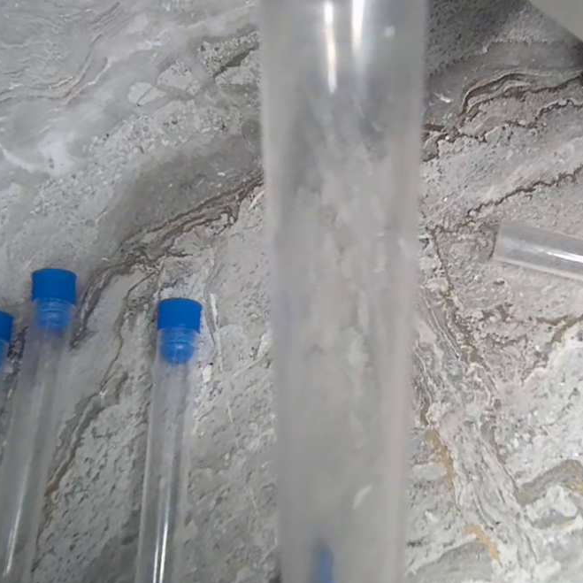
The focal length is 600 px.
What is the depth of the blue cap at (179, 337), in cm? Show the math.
Real size ≈ 2.3 cm
Opposite edges: (179, 298), (179, 364)
Size in pixels = 364 - 298 = 66 px
Depth = focal length × real size / size in pixels = 600 × 2.3 / 66 = 20.9 cm
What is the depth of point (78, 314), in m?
0.24
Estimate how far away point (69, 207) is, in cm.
25.3
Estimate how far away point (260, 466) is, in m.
0.21
